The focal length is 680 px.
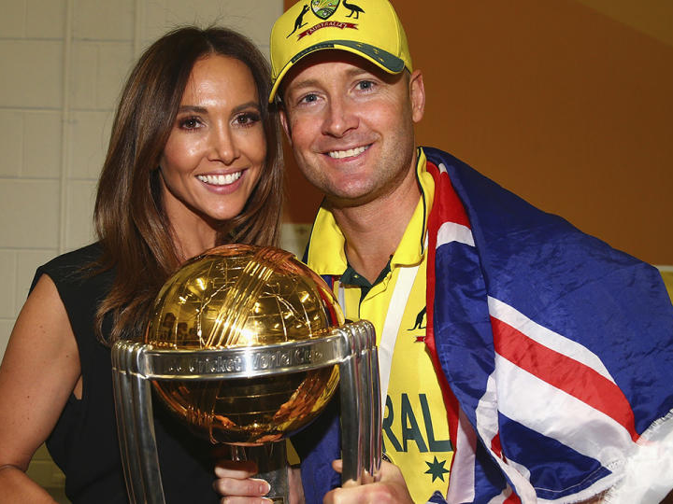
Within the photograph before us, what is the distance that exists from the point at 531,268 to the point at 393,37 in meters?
0.63

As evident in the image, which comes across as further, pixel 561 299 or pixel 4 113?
pixel 4 113

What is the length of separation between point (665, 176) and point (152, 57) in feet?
6.59

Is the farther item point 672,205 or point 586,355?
point 672,205

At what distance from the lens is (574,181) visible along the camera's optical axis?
2.61 meters

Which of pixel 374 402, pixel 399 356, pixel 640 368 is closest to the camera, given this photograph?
pixel 374 402

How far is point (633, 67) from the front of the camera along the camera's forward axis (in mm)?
2602

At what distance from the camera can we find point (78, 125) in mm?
2595

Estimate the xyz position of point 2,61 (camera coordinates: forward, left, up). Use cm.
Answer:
(259, 128, 73)

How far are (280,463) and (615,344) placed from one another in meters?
0.65

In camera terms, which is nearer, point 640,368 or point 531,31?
point 640,368

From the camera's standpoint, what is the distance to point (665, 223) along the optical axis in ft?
8.61

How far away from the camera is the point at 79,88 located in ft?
8.50

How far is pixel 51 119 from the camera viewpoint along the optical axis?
8.54 feet

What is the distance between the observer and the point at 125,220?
1503mm

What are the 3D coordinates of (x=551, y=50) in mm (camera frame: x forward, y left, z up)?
(2592, -813, 761)

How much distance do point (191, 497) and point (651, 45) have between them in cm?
233

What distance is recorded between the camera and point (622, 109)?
8.56 feet

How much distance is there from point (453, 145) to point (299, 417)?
1751mm

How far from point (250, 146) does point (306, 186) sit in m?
1.10

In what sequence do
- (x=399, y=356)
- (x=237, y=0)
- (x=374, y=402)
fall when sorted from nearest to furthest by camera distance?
(x=374, y=402), (x=399, y=356), (x=237, y=0)

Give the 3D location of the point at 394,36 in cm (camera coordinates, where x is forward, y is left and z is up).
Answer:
(158, -13, 50)

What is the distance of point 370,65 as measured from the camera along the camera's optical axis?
1562mm
